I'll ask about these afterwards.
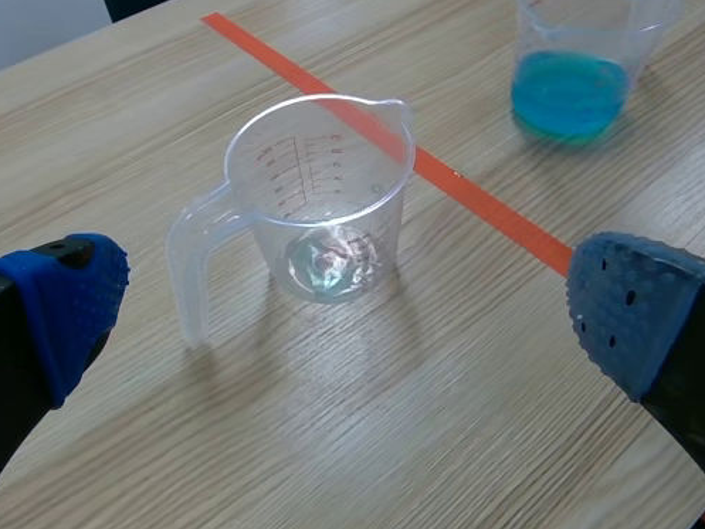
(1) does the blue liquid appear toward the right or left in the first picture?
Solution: right
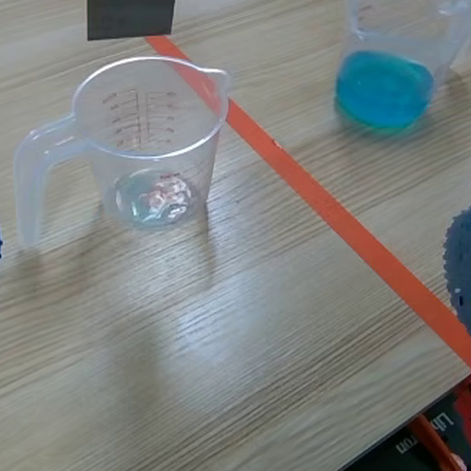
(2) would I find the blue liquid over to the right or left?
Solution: right
